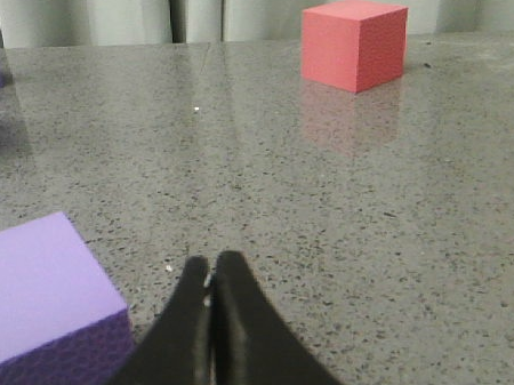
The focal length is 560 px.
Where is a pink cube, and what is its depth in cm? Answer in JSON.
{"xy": [352, 50], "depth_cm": 44.5}
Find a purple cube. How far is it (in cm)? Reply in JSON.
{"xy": [0, 328], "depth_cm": 14.9}
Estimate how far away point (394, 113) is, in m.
0.412
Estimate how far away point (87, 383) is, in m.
0.154
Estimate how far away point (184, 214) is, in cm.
30.4
